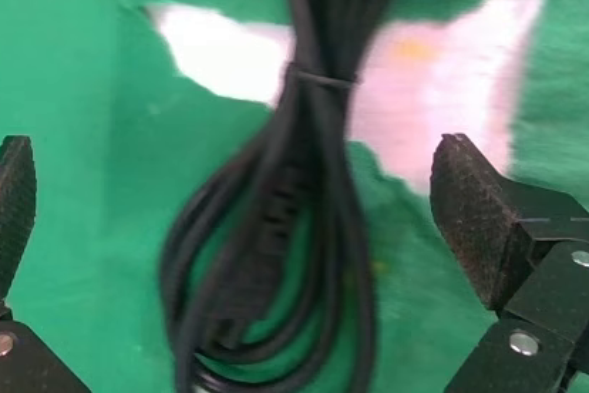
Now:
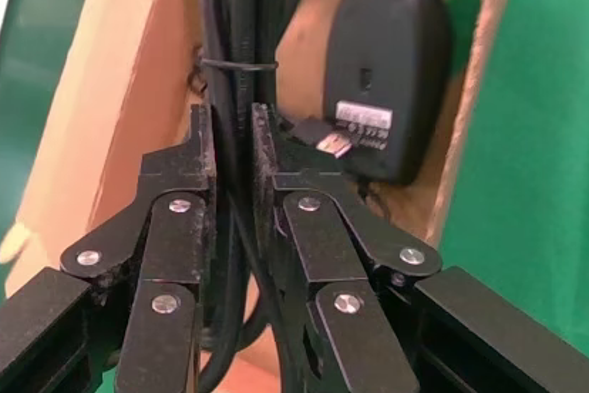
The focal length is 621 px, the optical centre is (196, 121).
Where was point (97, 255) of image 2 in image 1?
on the gripper
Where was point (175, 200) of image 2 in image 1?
on the gripper
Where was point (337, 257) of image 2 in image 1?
on the gripper
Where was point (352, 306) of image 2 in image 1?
on the gripper
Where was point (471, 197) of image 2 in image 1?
out of view
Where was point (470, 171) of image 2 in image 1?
out of view
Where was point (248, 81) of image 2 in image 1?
moved
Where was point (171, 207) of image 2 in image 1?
on the gripper
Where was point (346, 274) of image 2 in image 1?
on the gripper
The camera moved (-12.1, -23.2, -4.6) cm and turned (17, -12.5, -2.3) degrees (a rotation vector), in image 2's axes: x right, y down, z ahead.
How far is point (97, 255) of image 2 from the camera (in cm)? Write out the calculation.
Same point in image 1: it moves with the camera, so can't triangulate
Estimated depth ≈ 11.0 cm
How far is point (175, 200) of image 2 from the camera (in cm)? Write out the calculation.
Same point in image 1: it moves with the camera, so can't triangulate
Estimated depth ≈ 12.5 cm
